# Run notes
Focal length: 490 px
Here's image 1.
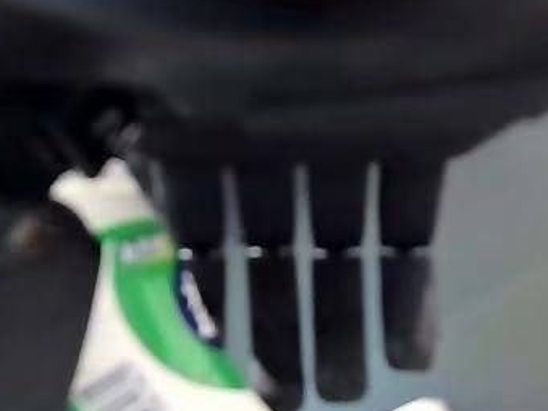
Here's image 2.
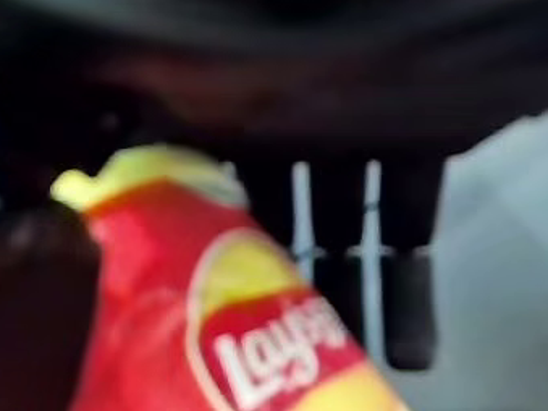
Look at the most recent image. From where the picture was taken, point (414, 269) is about 13 cm away.
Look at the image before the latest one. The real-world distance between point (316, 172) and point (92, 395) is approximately 6 cm.
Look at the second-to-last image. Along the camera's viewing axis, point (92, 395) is 9 cm out.
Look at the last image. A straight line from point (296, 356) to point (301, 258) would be 6 cm long.
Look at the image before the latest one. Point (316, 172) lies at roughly 10 cm from the camera.
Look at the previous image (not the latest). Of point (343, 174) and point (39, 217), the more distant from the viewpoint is point (343, 174).
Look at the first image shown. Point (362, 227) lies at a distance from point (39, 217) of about 6 cm.
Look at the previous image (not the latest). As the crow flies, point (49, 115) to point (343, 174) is 5 cm.
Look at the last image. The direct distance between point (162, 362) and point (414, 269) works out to 8 cm.
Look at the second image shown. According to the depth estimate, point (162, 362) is 8 cm from the camera.
